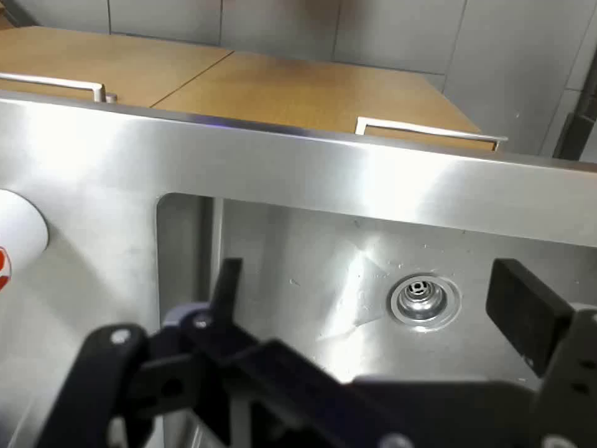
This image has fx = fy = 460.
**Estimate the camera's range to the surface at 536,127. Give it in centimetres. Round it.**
around 134 cm

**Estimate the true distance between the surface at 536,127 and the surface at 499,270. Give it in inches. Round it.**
around 54 in

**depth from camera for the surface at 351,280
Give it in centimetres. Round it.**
around 53 cm

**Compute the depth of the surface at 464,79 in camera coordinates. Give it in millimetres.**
around 1302 mm

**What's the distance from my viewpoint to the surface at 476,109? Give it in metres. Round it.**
around 1.33 m

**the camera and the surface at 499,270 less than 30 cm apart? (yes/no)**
yes

